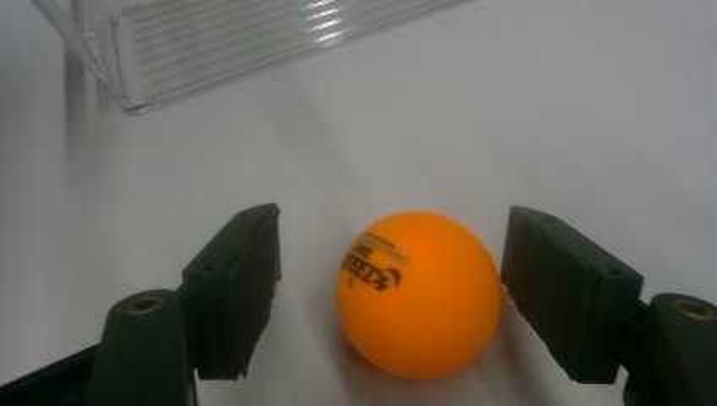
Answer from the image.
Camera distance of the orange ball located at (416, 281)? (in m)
0.077
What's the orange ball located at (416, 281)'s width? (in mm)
37
